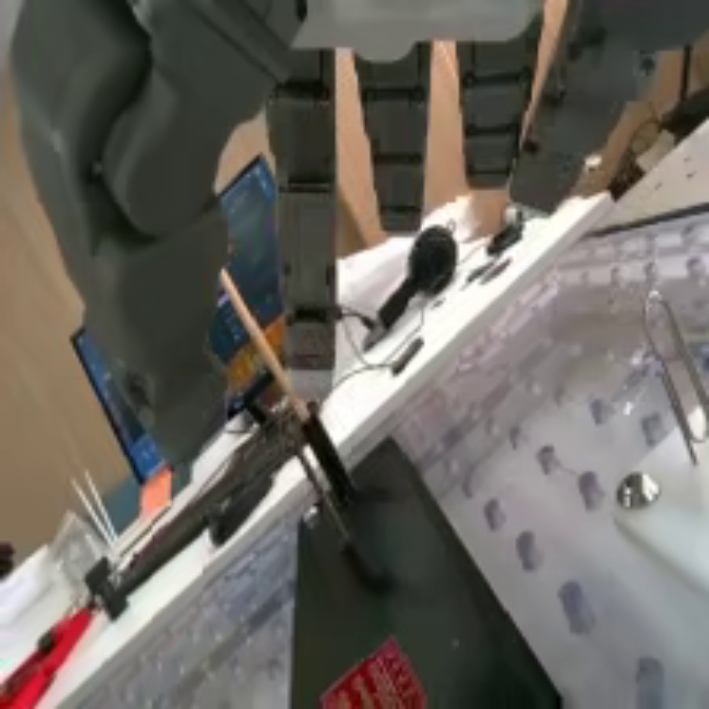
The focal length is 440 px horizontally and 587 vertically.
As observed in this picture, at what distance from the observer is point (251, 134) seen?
250.1 cm

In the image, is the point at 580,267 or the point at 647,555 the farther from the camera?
the point at 580,267

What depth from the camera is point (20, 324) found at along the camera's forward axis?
2489 millimetres

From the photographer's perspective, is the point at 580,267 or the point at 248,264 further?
the point at 248,264

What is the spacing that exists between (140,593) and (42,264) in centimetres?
242.3

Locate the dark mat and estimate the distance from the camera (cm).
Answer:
(413, 587), 14.4 cm

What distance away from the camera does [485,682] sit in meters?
0.100

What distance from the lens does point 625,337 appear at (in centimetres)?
18.7

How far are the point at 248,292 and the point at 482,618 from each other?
2.881 ft

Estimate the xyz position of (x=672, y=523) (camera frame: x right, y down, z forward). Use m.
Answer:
(0.071, 0.029, 0.098)

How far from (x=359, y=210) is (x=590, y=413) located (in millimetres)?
2331

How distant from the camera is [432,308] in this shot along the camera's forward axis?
839 mm

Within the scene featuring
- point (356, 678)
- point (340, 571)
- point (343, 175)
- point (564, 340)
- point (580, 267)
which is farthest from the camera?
point (343, 175)

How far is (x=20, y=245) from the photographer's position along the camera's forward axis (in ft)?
8.197

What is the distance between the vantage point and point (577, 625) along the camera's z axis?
10.5cm

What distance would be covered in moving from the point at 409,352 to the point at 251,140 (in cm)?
216.2

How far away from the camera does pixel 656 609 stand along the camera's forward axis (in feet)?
0.311

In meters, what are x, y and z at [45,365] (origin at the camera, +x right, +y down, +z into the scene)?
(-1.812, 0.056, 2.486)
